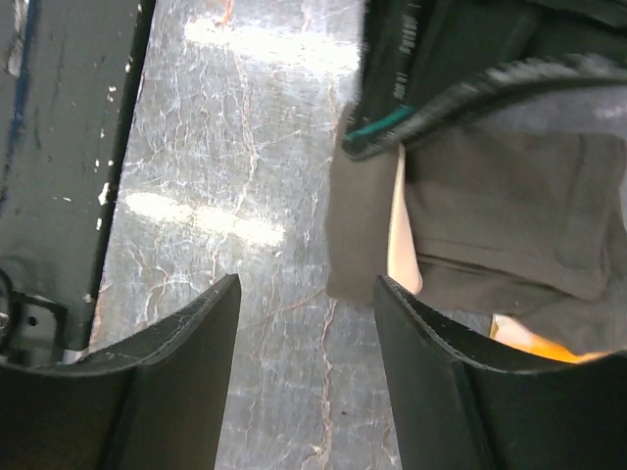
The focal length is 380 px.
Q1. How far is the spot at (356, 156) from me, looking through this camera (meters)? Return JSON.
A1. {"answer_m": 0.173}

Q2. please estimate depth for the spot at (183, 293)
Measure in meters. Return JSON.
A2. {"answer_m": 0.224}

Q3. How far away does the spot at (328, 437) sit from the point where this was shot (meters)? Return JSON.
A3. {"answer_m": 0.227}

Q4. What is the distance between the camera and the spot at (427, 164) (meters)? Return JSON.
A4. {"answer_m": 0.193}

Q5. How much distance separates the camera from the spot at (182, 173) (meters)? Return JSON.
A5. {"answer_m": 0.216}

